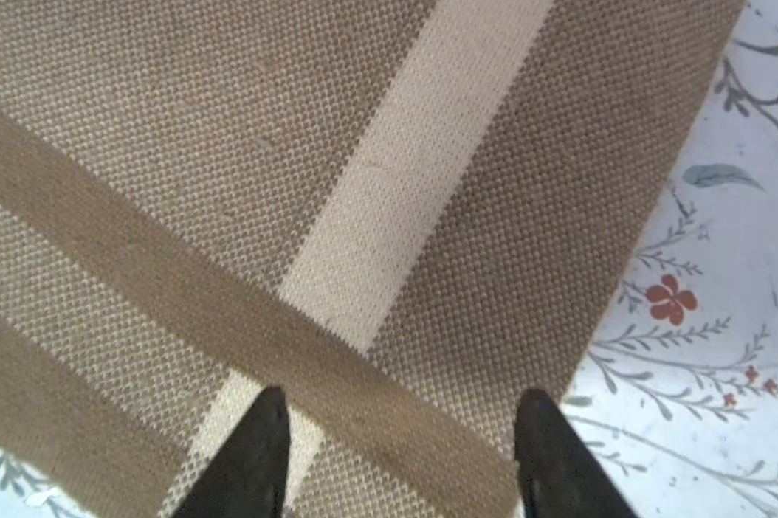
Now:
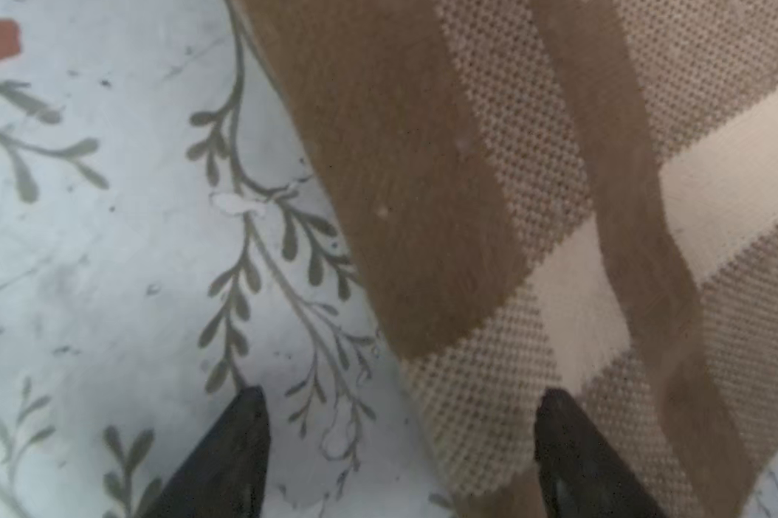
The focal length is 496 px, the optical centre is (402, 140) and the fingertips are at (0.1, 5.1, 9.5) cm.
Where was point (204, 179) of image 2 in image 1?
[15, 495]
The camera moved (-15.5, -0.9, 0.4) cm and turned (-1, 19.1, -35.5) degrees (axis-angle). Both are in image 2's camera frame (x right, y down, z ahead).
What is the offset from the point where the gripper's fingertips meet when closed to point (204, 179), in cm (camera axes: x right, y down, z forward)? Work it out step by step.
Same point in image 1: (15, 495)
Lens distortion: small
Without the rotation = (15, 495) rotated by (1, -19.1, 35.5) degrees = (-604, 160)
Shift in x = -604 - 204 = -808 px
Pixels from centre = -604 - 402 = -1006 px
Depth = (focal length * move right - pixels from centre * move ahead) / shift = (496 * (-15.5) - (-1006) * 0.4) / (-808) = (-7688 - (-402.4)) / (-808) = -7285.6 / (-808) = 9.0 cm
Right of the camera = (x - centre x) * depth / focal length = (204 - 402) * 9.0 / 496 = -3.6 cm
Down from the camera = (y - centre y) * depth / focal length = (179 - 140) * 9.0 / 496 = 0.7 cm
From the fingertips = (right, down, depth) - fingertips = (-3.6, 0.7, 9.0) - (0.1, 5.1, 9.5) = (-3.7, -4.4, -0.5) cm
Between the fingers? no
